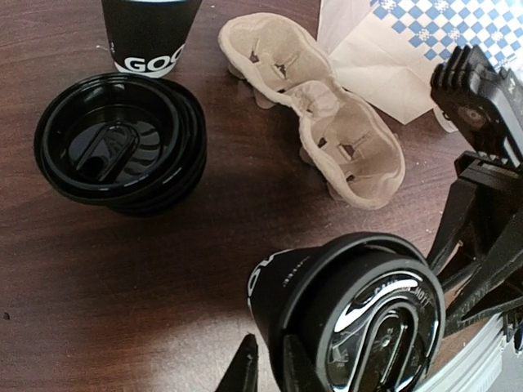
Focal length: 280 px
Query: What's the image-vertical offset of the cup at pixel (148, 30) from the gripper's line in the wrist camera, in millimetres?
Result: 133 up
Query: Relative to the gripper, how far over to the left or right is the checkered bag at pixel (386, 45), in millimetres?
Result: 116 right
Query: Along the approach axis, how far is the checkered bag ahead of the jaws, in millimetres?
Result: 214
